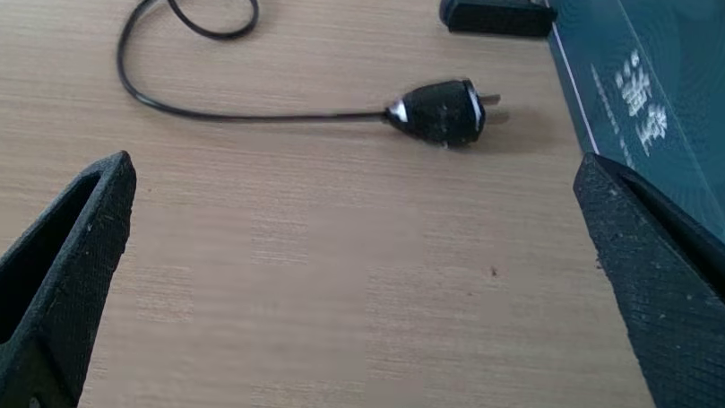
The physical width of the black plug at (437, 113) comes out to 3.8 cm.
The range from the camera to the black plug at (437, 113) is 27.1 cm.
